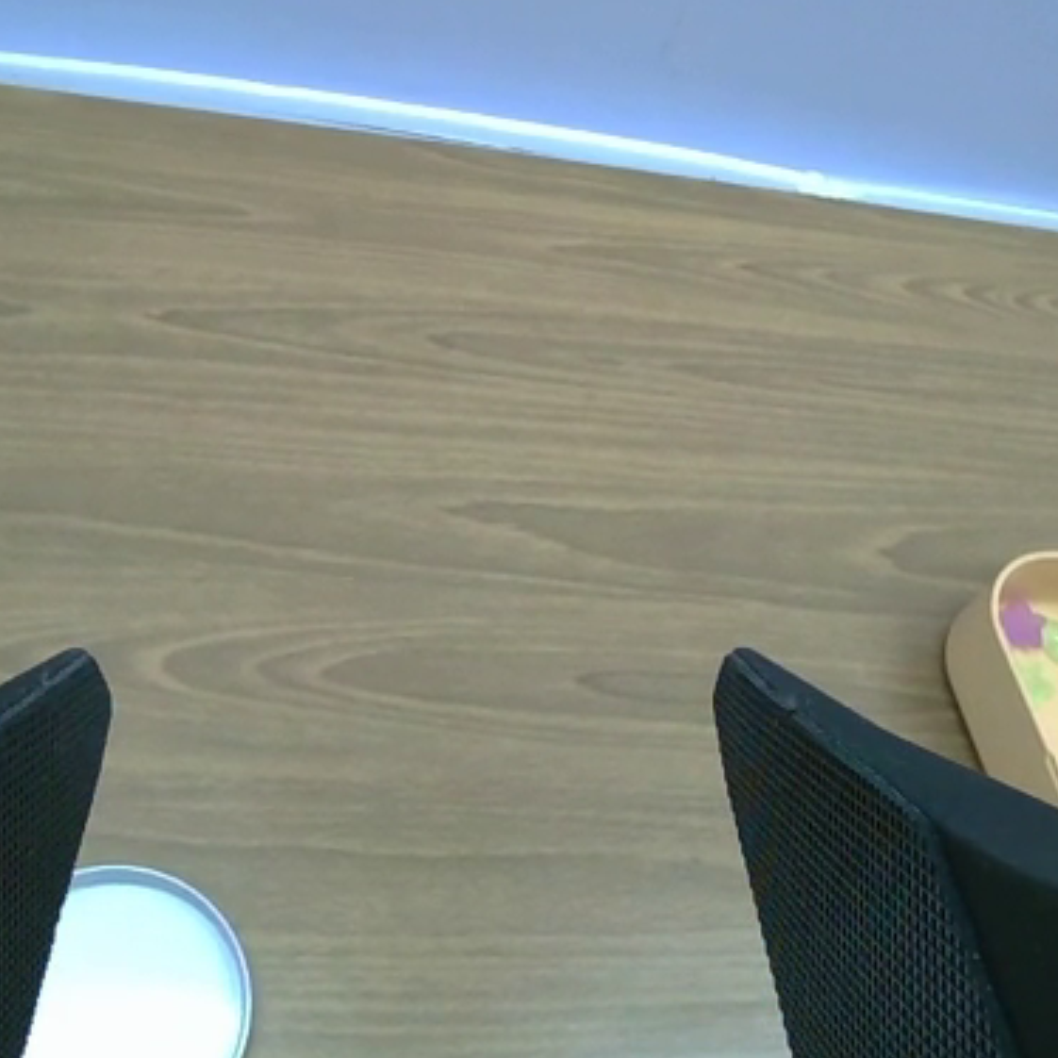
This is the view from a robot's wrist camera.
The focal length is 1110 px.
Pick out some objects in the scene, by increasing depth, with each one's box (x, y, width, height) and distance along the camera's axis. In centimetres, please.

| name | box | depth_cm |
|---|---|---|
| colorful translucent star | [1016, 662, 39, 45] | 44.2 |
| colorful translucent star | [999, 600, 48, 51] | 45.4 |

